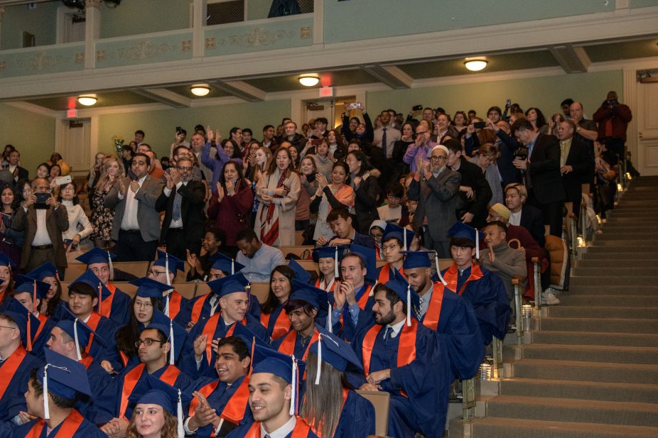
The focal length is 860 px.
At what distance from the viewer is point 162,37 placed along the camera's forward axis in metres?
16.0

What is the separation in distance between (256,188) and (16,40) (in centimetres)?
1059

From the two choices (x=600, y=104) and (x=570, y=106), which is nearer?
(x=570, y=106)

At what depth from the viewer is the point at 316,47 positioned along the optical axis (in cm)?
1475

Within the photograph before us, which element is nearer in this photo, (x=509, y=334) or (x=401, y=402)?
(x=401, y=402)

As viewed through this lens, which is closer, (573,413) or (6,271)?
(573,413)

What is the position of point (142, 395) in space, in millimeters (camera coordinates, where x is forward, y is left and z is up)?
(4486, 980, -926)

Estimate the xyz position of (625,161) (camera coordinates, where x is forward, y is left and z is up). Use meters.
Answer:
(14.22, -4.81, 0.93)

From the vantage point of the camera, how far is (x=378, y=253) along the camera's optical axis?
9059 millimetres

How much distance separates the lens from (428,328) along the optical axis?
593 cm

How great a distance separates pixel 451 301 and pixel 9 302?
12.6ft

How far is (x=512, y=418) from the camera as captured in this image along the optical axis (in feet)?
20.9

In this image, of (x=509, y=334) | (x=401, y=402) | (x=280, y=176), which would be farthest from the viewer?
(x=280, y=176)

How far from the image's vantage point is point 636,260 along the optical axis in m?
9.32

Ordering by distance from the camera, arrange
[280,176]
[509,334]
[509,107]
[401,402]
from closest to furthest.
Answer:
[401,402] < [509,334] < [280,176] < [509,107]

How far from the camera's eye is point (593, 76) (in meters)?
15.4

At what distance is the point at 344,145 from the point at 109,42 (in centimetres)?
691

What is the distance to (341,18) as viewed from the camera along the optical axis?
14.6 m

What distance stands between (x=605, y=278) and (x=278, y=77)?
863 centimetres

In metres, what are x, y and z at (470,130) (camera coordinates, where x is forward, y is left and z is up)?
(11.73, -1.90, 1.19)

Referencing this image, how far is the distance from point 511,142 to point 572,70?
6040 mm

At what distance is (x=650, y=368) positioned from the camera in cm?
673

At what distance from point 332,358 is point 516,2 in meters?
10.1
